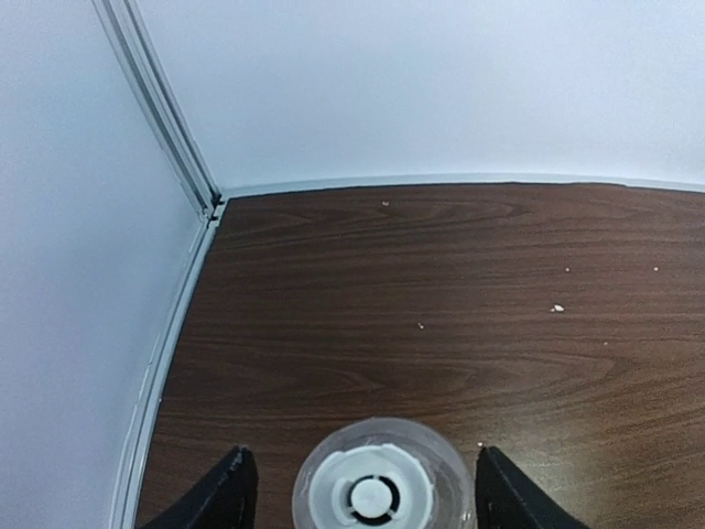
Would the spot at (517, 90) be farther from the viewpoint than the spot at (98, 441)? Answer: Yes
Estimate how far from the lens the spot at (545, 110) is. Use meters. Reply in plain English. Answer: The spot at (545, 110) has a depth from the camera of 0.355 meters.
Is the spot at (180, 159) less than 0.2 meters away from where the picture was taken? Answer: No
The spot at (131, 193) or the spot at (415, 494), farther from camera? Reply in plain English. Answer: Checking the spot at (131, 193) against the spot at (415, 494), the farther from the camera turns out to be the spot at (131, 193).
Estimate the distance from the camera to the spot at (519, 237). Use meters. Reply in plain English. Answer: From the lens, the spot at (519, 237) is about 0.355 meters away.
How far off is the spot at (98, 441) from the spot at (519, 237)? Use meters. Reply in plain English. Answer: The real-world distance between the spot at (519, 237) and the spot at (98, 441) is approximately 0.463 meters.
